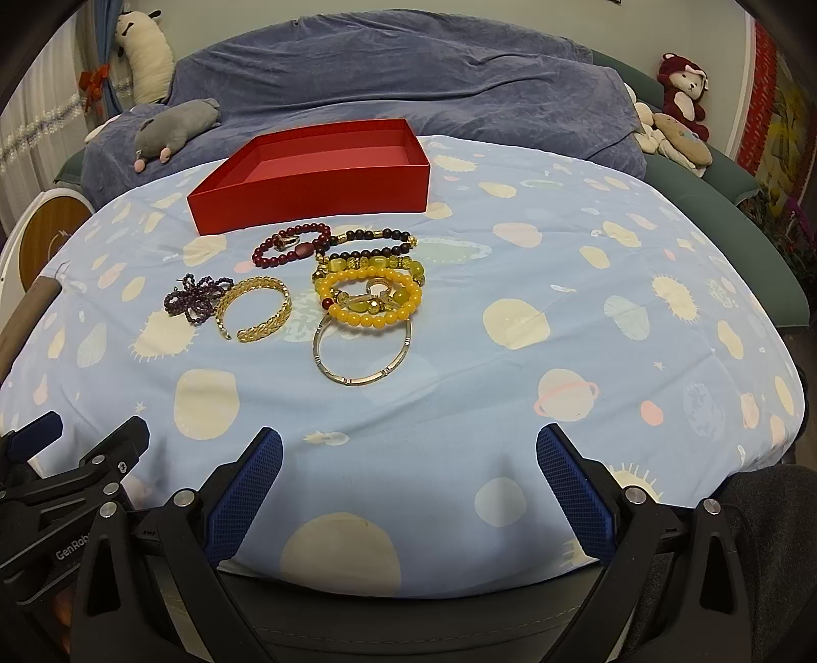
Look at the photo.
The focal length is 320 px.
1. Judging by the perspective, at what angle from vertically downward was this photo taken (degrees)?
41
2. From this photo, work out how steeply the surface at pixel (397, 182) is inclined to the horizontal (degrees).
90
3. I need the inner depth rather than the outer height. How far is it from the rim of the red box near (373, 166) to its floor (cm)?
4.6
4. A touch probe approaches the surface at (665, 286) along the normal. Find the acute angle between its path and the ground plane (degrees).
90
